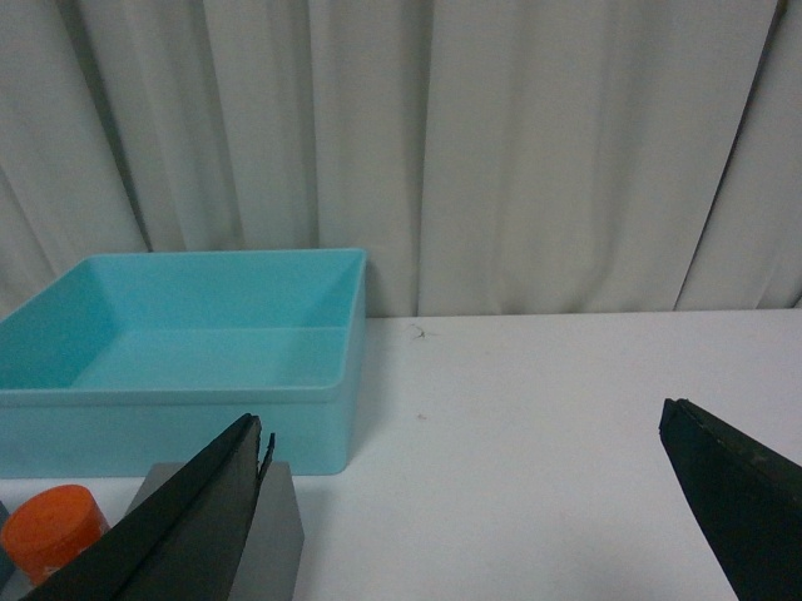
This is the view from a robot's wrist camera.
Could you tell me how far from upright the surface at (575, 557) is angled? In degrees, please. 90
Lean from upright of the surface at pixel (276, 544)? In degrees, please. 1
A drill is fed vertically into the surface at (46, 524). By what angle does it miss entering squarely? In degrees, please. 1
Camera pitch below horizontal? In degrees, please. 31
